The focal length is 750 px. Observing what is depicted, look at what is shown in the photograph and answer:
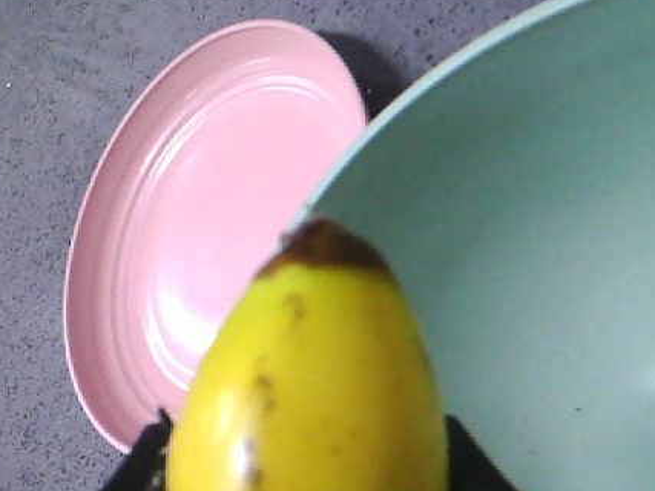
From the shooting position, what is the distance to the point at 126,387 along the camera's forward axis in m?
0.351

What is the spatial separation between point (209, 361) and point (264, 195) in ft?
0.802

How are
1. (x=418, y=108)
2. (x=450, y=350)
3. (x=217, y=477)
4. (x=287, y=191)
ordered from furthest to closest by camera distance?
(x=287, y=191), (x=450, y=350), (x=418, y=108), (x=217, y=477)

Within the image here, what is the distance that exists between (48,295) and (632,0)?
1.264 ft

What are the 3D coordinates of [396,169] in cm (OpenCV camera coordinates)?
(1.6, -1.8, 18.1)

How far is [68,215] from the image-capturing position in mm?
462

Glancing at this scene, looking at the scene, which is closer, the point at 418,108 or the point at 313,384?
the point at 313,384

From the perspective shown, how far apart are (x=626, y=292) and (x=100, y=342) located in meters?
0.256

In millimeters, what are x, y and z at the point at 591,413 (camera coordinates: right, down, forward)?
(73, 47, 214)

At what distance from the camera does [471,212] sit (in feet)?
0.630

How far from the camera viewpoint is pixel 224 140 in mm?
365

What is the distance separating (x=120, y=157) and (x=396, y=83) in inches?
6.23

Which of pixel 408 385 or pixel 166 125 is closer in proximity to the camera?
pixel 408 385

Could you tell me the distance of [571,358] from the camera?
0.693 feet

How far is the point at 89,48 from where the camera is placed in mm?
509

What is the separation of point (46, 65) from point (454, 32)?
360mm

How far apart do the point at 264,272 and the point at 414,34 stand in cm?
23.5

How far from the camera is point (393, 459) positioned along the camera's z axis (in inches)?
3.35

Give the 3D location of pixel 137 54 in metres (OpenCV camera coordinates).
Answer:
(-0.117, -0.118, 0.462)

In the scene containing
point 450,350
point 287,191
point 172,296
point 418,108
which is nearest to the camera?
point 418,108

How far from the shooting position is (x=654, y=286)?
7.91 inches

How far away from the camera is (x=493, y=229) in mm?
195
